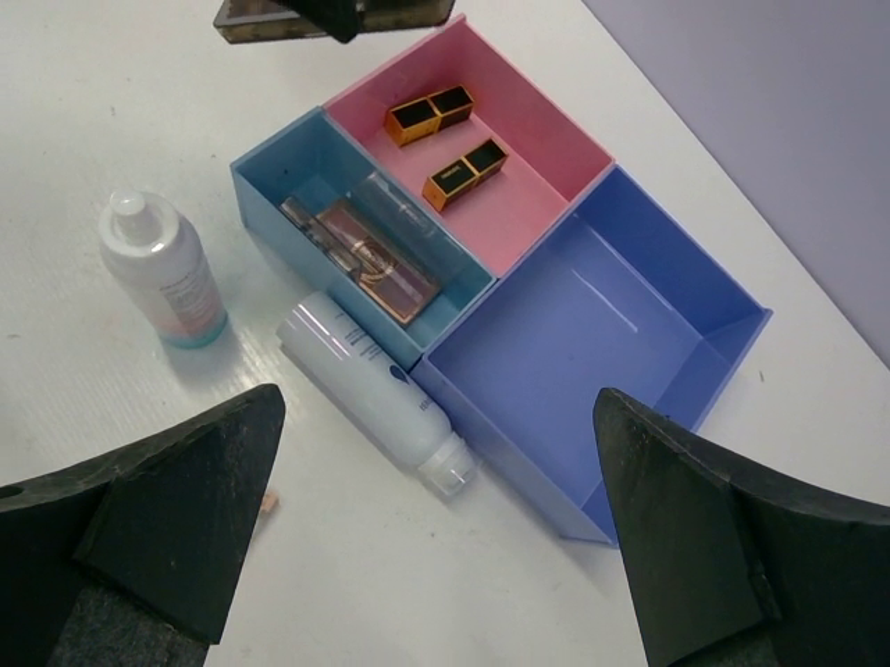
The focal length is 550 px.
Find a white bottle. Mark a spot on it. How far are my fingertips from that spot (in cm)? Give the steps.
Where the fingertips would meet: at (435, 399), depth ≈ 14.9 cm
White bottle: at (153, 250), depth ≈ 24.6 cm
Ahead = object depth - fingertip depth = 24.6 - 14.9 = 9.7 cm
Right of the fingertips ≈ -13.2 cm
Down from the fingertips ≈ -5.5 cm
Straight-line distance = sqrt(ahead^2 + right^2 + down^2) = sqrt(9.7^2 + (-13.2)^2 + (-5.5)^2) = 17.3 cm
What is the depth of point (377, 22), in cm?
24.7
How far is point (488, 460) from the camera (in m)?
0.384
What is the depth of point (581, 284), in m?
0.460
